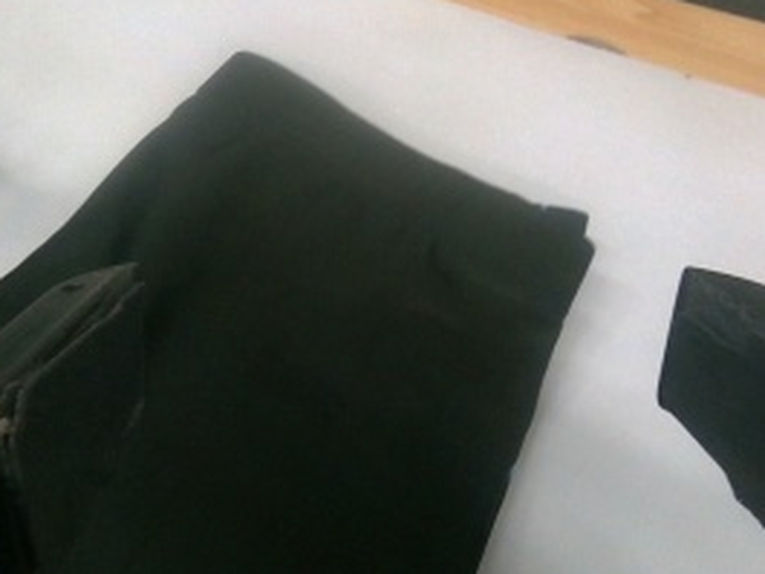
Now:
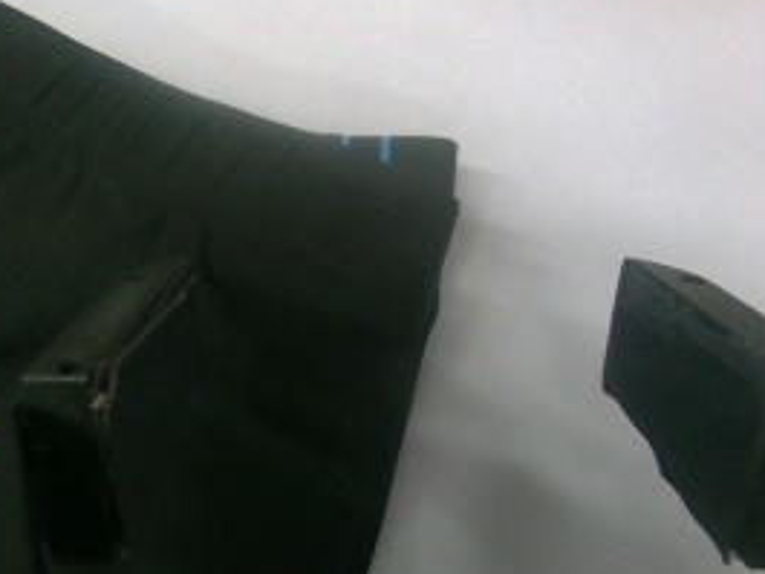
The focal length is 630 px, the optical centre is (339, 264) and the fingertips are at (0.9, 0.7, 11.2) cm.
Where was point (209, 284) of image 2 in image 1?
[432, 271]
